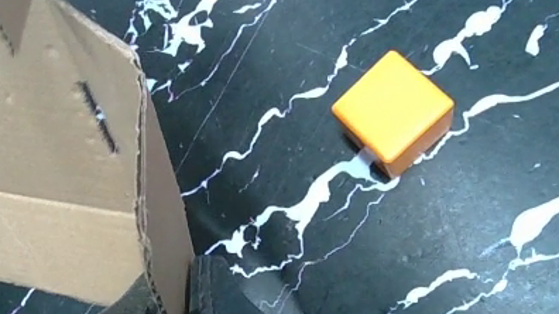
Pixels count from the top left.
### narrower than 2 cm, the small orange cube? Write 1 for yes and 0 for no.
0

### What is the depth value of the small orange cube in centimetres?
18.2

